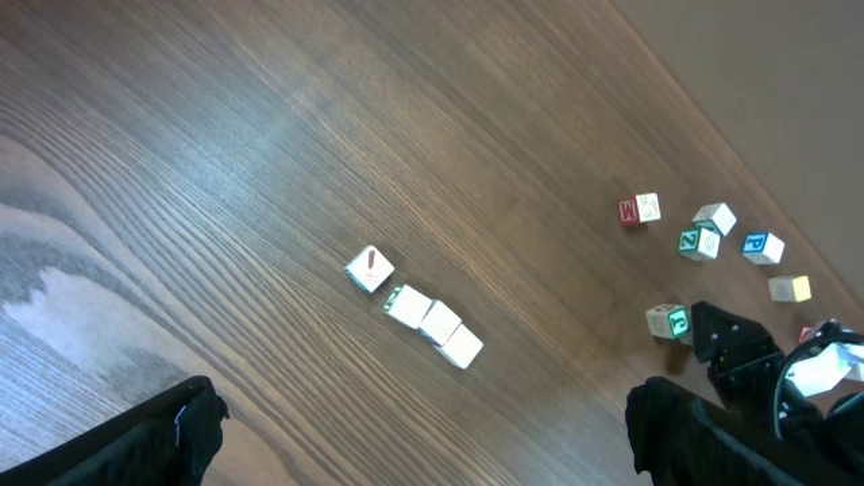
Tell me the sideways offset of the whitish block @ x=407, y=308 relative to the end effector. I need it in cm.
Left: 2.3 cm.

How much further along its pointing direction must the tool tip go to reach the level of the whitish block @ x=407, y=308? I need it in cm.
25.4 cm.

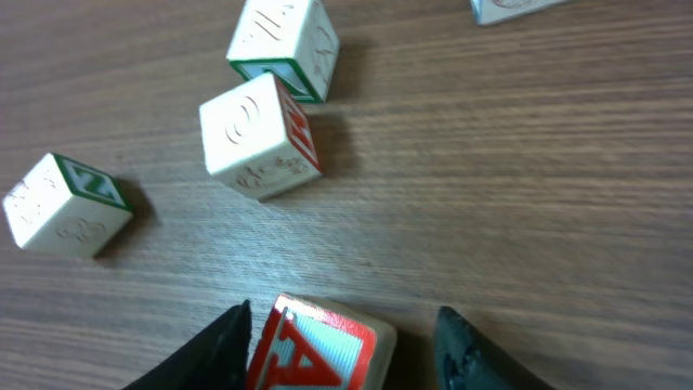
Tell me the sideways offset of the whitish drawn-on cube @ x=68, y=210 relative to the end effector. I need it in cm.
Left: 11.0 cm.

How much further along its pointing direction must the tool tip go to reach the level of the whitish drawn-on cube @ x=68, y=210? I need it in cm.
5.2 cm.

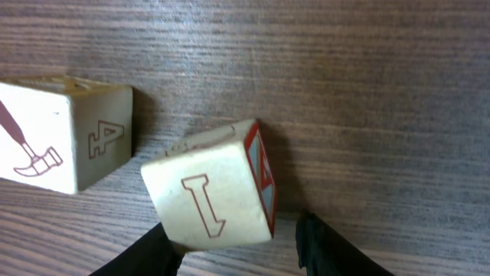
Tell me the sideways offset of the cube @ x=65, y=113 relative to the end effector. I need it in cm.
Left: 4.7 cm.

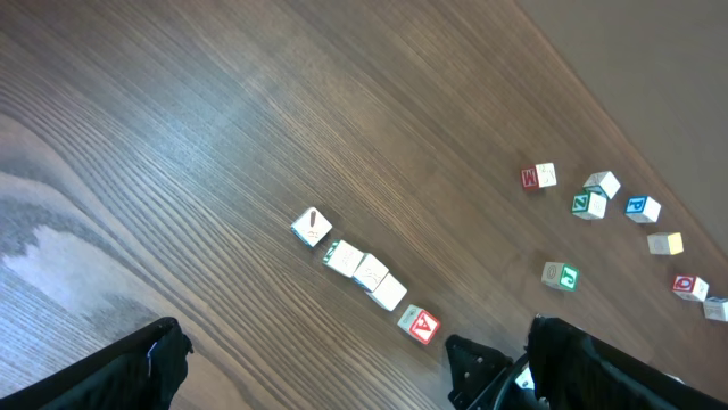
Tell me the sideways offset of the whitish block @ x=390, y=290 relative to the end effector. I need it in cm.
Right: 2.9 cm.

